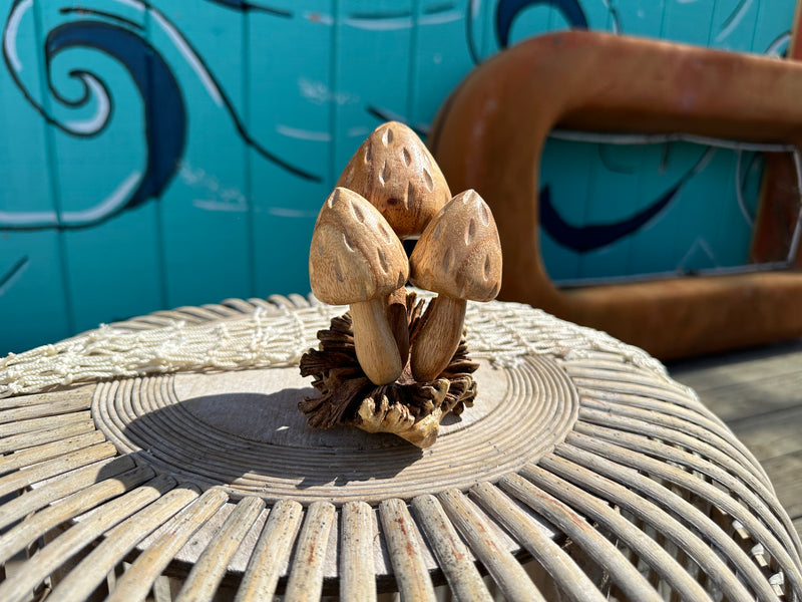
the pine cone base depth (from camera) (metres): 0.333
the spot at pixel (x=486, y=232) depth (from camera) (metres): 0.316
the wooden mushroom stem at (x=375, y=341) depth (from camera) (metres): 0.336
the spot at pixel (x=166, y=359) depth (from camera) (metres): 0.429
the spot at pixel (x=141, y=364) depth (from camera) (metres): 0.426
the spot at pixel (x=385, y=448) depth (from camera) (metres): 0.345
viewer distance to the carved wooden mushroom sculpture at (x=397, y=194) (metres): 0.348
